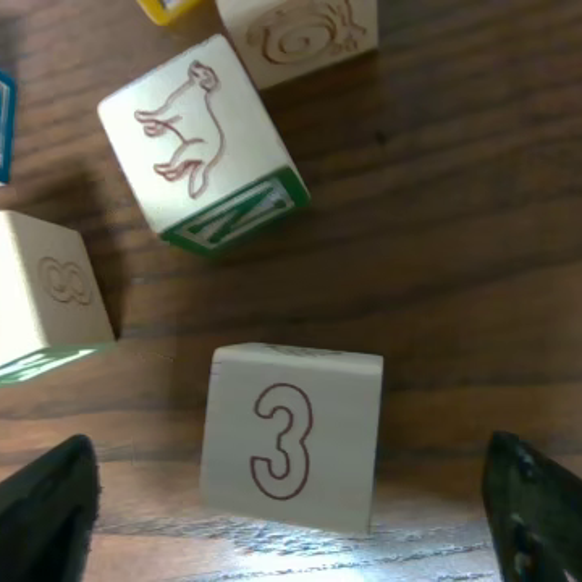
Range to the pale block seen at [209, 168]?
Options: 31 centimetres | 17 centimetres | 10 centimetres
Answer: 10 centimetres
to point at the pale block seen at [209, 168] how must the gripper move in left right and up down
Options: 1 centimetre left / 5 centimetres up | 1 centimetre left / 5 centimetres down
Answer: 1 centimetre left / 5 centimetres up
